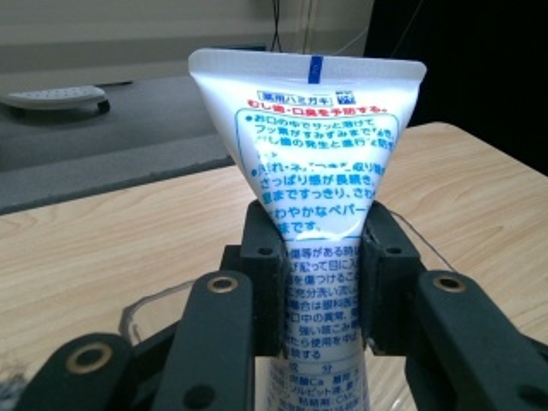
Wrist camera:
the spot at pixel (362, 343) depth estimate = 9 centimeters
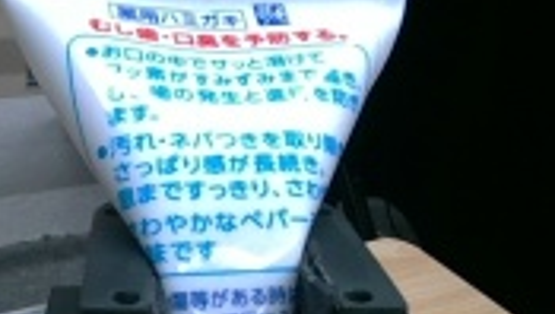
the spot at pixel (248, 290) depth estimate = 9 centimeters
